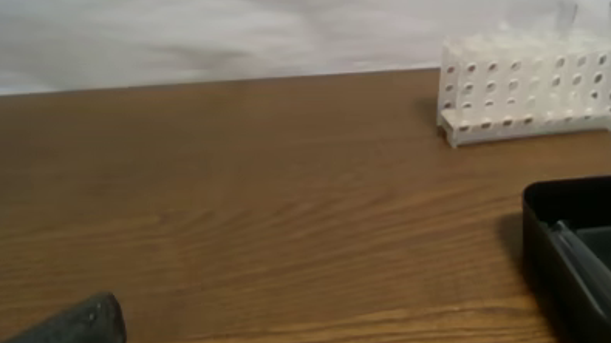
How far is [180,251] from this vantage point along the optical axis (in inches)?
14.87

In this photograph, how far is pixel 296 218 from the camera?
0.398 metres

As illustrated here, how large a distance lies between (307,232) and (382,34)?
0.322 m

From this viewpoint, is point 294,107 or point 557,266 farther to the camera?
point 294,107

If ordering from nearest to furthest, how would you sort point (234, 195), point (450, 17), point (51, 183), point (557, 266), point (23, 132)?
point (557, 266), point (234, 195), point (51, 183), point (23, 132), point (450, 17)

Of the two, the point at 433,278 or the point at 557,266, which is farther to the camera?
the point at 433,278

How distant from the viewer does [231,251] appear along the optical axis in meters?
0.373

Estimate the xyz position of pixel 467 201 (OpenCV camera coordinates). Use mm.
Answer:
(133, 25, 400)

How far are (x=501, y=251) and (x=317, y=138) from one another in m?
0.219

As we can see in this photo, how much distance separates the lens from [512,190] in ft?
1.336

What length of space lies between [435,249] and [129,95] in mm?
423

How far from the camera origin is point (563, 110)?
0.458 metres

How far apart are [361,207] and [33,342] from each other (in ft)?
1.088

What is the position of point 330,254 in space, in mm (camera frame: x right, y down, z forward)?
(19, 59, 363)

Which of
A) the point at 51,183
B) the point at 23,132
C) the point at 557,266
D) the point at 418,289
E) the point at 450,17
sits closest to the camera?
the point at 557,266

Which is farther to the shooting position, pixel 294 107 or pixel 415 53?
pixel 415 53

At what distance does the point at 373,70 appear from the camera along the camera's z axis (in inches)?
24.94

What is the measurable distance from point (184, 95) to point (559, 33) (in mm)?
417

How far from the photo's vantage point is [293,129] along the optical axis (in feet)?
1.709

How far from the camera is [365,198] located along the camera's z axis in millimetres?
414

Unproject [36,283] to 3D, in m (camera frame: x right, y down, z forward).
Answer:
(-0.179, 0.075, 0.362)

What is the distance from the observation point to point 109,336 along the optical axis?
101mm

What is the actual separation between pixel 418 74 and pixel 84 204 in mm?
397
